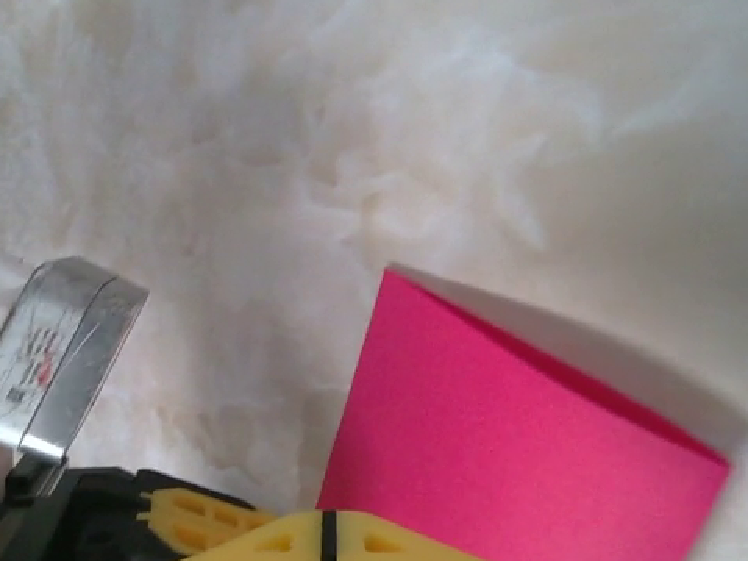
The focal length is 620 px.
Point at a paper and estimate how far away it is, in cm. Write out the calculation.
Position in the image: (478, 443)
Opposite edges: (351, 387), (685, 554)
Size in the image = √((685 − 351)² + (554 − 387)²) = 373 px
True size ≈ 9.3 cm
Distance = focal length × true size ÷ size in the image = 620 × 9.3 ÷ 373 = 15.5 cm
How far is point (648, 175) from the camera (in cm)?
11.9
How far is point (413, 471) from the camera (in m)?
0.17
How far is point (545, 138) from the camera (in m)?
0.14
